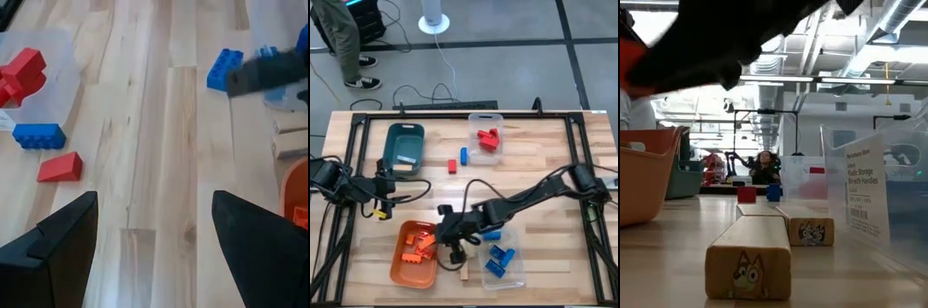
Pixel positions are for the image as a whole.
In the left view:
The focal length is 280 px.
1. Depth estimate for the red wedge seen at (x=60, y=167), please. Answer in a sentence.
The range from the camera to the red wedge seen at (x=60, y=167) is 343 mm.
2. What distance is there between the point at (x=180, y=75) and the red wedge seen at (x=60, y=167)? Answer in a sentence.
The vector from the point at (x=180, y=75) to the red wedge seen at (x=60, y=167) has a length of 228 mm.
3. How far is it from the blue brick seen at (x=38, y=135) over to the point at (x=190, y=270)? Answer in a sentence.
Measured in 3D, the distance from the blue brick seen at (x=38, y=135) to the point at (x=190, y=270) is 250 mm.
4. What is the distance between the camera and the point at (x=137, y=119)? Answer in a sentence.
Looking through the camera, the point at (x=137, y=119) is about 395 mm away.
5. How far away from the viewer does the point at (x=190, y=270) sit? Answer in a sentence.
The range from the camera to the point at (x=190, y=270) is 279 mm.
